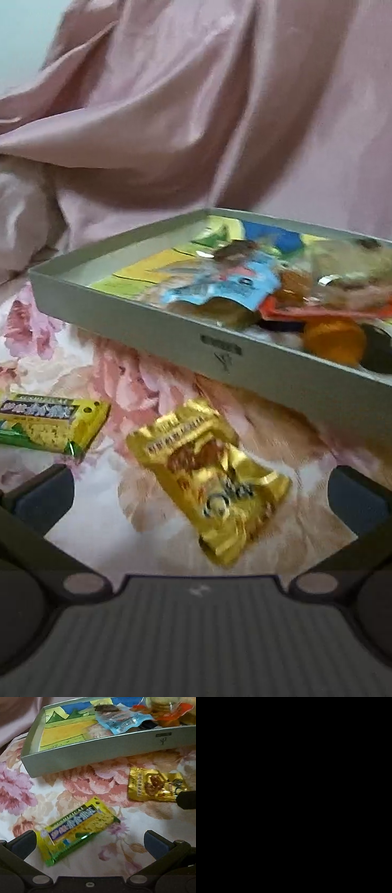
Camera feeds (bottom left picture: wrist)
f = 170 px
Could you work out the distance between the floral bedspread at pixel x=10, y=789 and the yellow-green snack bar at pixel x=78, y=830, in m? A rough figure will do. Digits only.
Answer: 0.14
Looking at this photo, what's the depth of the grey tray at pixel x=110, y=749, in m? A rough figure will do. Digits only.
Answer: 0.19
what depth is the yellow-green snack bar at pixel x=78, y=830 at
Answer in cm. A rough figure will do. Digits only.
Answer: 20
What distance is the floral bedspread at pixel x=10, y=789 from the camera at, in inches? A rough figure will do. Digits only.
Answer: 10
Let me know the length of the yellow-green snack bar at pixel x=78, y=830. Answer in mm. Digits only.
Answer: 106
